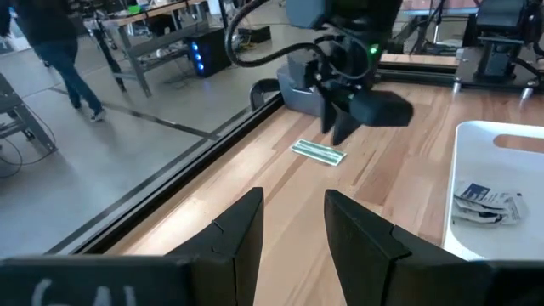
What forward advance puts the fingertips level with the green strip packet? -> In the gripper's forward direction, the gap from the tips to the green strip packet measures 0.328 m.
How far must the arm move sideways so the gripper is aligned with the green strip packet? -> The horizontal offset in the image from the tool tip to the green strip packet is 0.065 m right.
